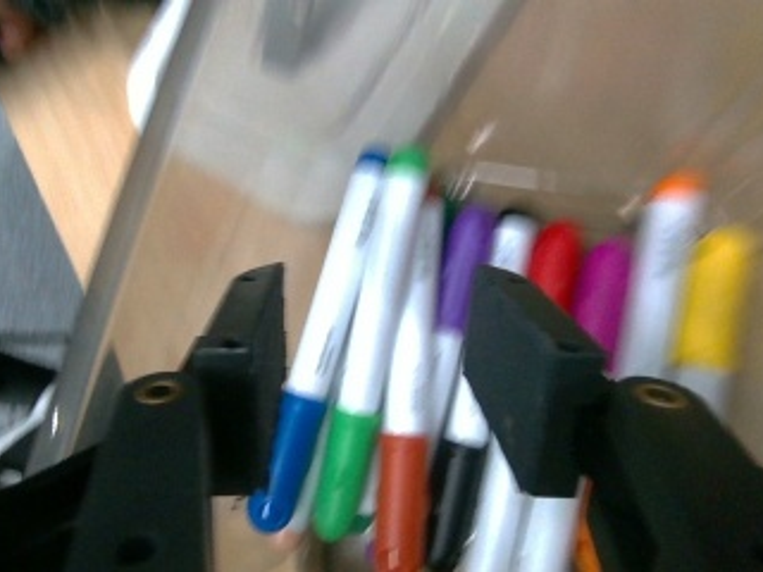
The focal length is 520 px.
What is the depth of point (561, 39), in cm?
21.8
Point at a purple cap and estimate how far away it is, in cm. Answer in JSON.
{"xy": [468, 244], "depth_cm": 18.9}
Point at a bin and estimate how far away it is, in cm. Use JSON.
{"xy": [606, 94], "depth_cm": 20.7}
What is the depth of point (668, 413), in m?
0.066
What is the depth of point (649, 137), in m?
0.199
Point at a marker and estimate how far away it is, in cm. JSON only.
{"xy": [325, 332], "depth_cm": 17.8}
